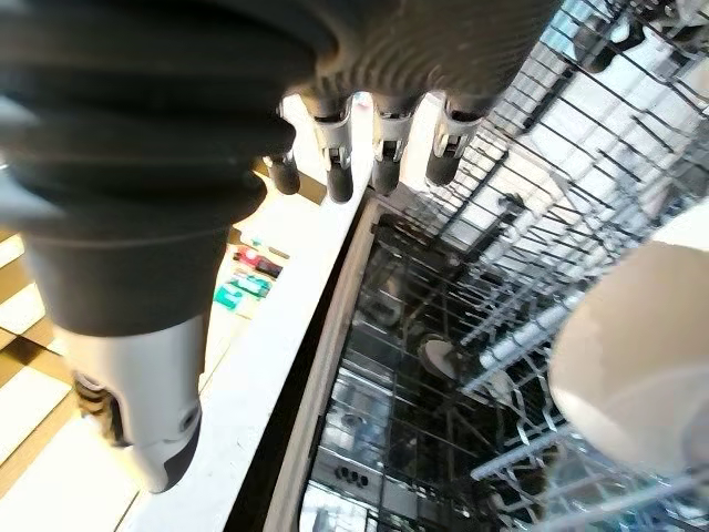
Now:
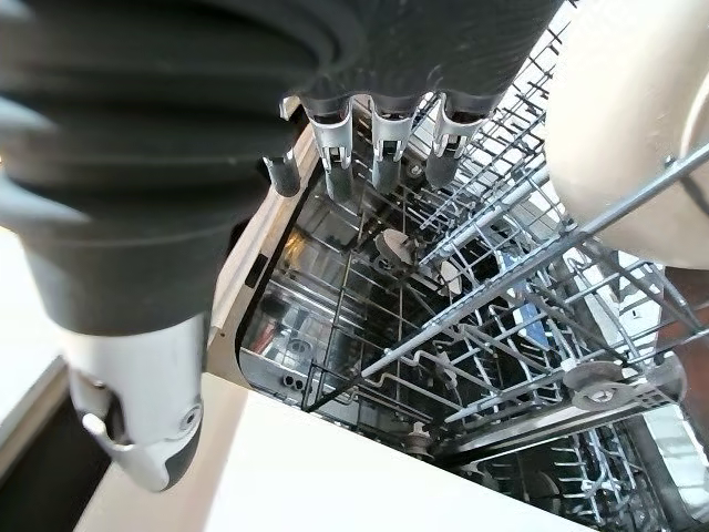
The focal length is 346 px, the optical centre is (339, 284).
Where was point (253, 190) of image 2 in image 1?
on the gripper
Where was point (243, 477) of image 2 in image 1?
out of view
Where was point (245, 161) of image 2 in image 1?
on the gripper
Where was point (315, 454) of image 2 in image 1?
out of view
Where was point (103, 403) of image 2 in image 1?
on the gripper
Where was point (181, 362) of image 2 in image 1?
on the gripper
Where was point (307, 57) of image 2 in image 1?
on the gripper
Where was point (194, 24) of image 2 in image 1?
on the gripper
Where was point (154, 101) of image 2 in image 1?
on the gripper
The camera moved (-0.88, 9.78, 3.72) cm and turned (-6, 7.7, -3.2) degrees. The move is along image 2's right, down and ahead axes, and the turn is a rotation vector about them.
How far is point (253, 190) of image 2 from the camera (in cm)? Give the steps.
Match in image 1: it moves with the camera, so can't triangulate
Estimated depth ≈ 6.2 cm
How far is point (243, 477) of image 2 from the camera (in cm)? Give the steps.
Match in image 1: out of view, so can't triangulate
Estimated depth ≈ 12.8 cm
